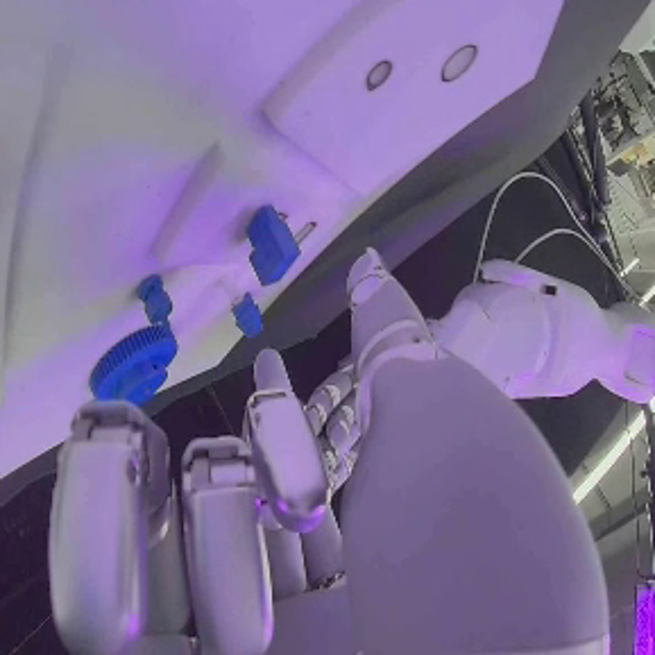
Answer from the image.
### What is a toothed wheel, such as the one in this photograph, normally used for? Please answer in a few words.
Transmitting rotational motion between parts

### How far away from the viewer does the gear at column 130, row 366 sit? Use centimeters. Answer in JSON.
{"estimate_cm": 16.8}

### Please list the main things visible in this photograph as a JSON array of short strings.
["robotic hand", "second robotic hand or arm", "blue gear", "blue rectangular block", "small blue pieces", "pale surface", "white cables"]

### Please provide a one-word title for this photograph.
Robotics

